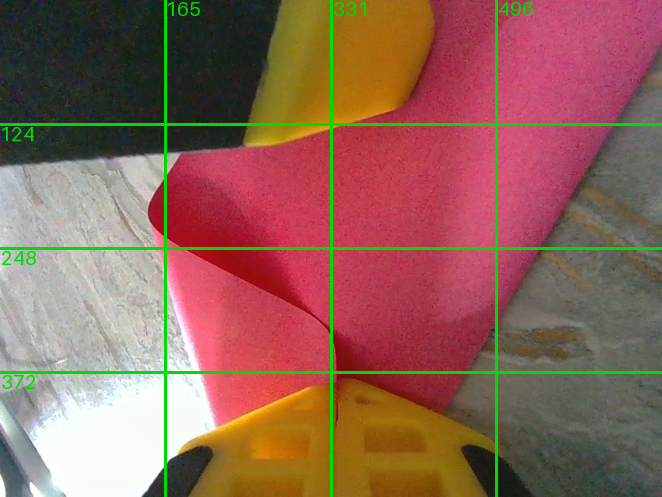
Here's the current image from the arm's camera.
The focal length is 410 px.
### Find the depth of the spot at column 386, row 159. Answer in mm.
Approximately 79 mm.

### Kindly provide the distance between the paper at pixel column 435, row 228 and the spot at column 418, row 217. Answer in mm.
Straight line: 4 mm.

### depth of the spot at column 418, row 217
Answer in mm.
77 mm or so.

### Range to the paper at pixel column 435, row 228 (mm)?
76 mm, roughly.

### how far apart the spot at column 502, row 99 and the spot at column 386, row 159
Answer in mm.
It comes to 23 mm.

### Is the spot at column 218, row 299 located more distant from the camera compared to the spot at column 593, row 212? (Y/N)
Y

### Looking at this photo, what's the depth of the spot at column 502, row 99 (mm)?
66 mm, roughly.

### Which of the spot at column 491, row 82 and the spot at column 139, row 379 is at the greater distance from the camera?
The spot at column 139, row 379 is further.

